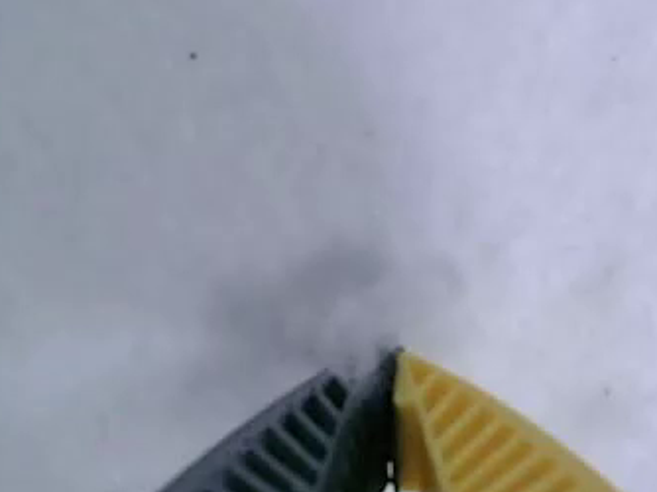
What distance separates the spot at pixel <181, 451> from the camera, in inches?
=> Roughly 5 in.
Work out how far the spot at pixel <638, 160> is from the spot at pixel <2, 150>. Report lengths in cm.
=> I'd say 9 cm.
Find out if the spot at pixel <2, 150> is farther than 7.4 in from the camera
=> Nope.
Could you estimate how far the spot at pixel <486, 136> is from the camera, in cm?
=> I'd estimate 12 cm.
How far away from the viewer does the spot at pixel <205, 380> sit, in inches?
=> The camera is 5 in from the spot at pixel <205, 380>.
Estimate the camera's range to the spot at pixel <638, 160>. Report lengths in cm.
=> Its depth is about 12 cm.
